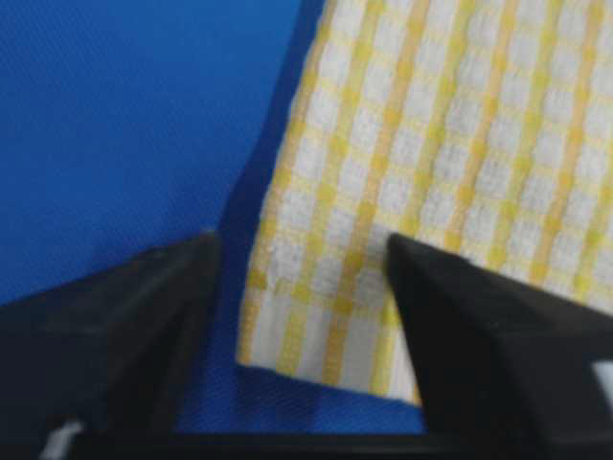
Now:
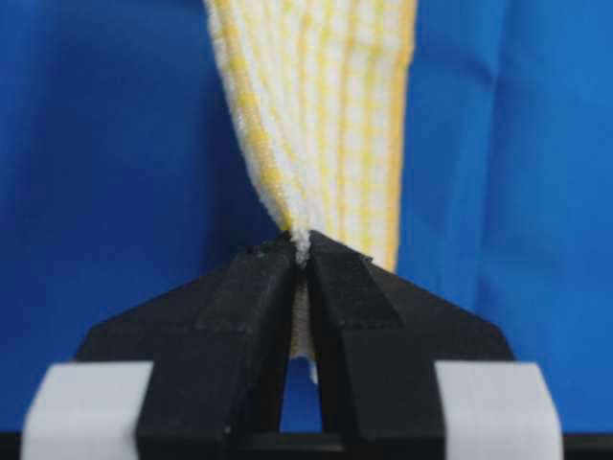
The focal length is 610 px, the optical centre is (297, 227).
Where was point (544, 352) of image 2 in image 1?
out of view
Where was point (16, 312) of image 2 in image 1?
[28, 203]
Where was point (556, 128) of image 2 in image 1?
out of view
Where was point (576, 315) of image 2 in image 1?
out of view
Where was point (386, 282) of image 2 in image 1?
on the gripper
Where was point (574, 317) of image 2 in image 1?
out of view
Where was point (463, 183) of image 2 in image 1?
out of view
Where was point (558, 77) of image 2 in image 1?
out of view
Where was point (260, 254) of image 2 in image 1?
on the gripper
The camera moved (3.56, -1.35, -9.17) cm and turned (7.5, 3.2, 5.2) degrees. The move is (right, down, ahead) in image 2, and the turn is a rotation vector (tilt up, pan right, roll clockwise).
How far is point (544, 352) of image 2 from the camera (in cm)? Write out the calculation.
Same point in image 1: out of view, so can't triangulate
Depth ≈ 27.9 cm
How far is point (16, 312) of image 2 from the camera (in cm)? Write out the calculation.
Same point in image 1: (28, 203)
Lens distortion: small
With the camera's turn undone = (28, 203) rotated by (-7.5, -3.2, -5.2) degrees = (-13, 310)
Disparity in x = -13 - 16 = -29 px
Pixels from centre = -13 - 297 = -310 px
Depth = (focal length * move right - pixels from centre * move ahead) / disparity = (610 * 3.56 - (-310) * (-9.17)) / (-29) = (2171.6 - 2842.7) / (-29) = -671.1 / (-29) = 23.1 cm
